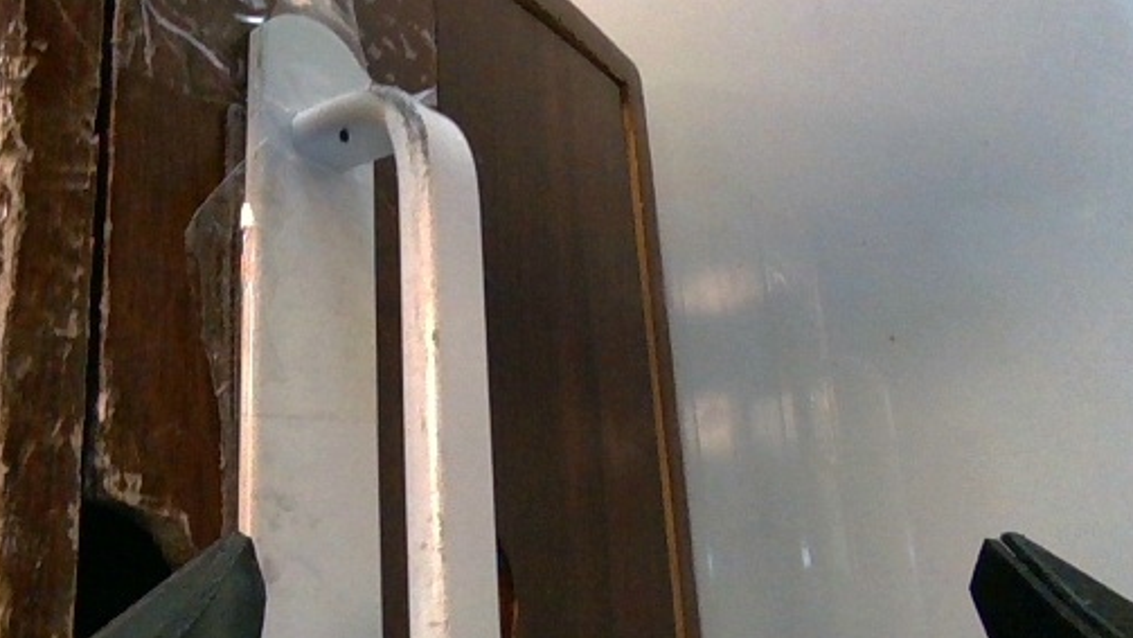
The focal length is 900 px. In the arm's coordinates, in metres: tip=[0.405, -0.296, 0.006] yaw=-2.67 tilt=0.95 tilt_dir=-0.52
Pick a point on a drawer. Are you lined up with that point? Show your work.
Drawer: pixel (172, 219)
Spot straight below the gripper: (951, 572)
Gap right in the picture ~ -0.066 m
Gap up in the picture ~ 0.049 m
Picture right, in the arm's axes = (cos(yaw), sin(yaw)) = (cos(-2.67), sin(-2.67)) = (-0.891, -0.454)
Picture up, in the arm's axes = (-sin(yaw), cos(yaw)) = (0.454, -0.891)
Move = gap right * picture right + gap up * picture up = -0.066 * (-0.891, -0.454) + 0.049 * (0.454, -0.891) = (0.081, -0.014) m
Target = tip + move = (0.405, -0.296) + (0.081, -0.014) = (0.486, -0.310) m
Length of the move = sqrt(0.081**2 + (-0.014)**2) = 0.082 m
Lined up (within 0.02 m)? 0.082 >= 0.02, so no
